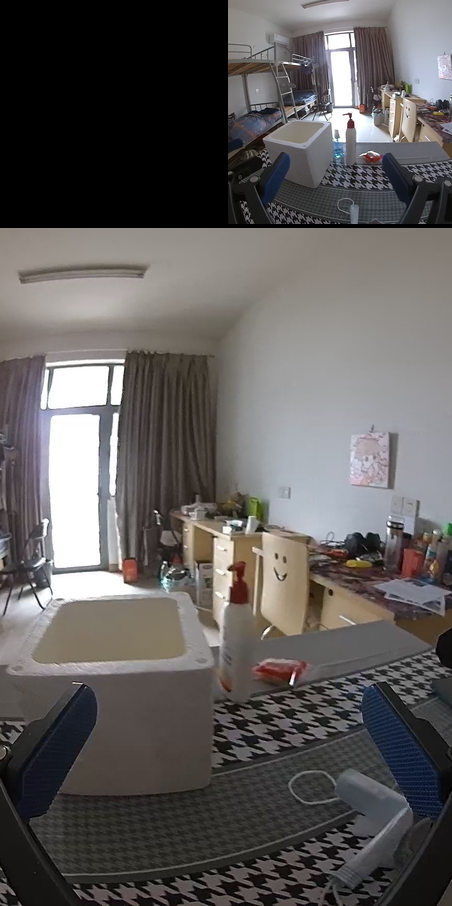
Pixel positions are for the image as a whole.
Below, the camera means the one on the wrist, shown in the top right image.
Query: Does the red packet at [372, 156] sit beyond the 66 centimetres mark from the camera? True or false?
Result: false
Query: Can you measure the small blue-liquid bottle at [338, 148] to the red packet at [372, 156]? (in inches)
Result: about 5.3 inches
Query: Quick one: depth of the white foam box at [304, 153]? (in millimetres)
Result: about 268 millimetres
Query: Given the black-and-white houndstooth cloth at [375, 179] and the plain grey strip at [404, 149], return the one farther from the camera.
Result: the plain grey strip
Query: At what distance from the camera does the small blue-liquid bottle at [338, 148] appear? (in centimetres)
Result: about 46.1 centimetres
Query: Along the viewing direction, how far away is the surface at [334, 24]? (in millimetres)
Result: about 3230 millimetres
